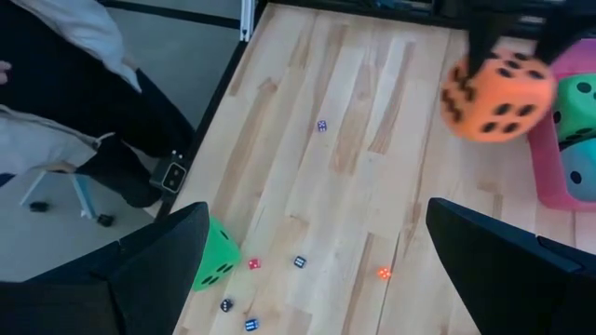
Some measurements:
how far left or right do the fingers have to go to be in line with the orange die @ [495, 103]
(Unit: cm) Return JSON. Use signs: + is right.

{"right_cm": 19.1}

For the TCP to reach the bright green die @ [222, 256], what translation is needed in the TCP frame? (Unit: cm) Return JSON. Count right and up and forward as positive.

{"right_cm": -11.3, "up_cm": -20.9, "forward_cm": 25.2}

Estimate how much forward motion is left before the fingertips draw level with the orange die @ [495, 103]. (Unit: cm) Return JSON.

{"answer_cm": 21.1}

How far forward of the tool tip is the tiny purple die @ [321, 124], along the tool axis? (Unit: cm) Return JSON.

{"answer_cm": 42.4}

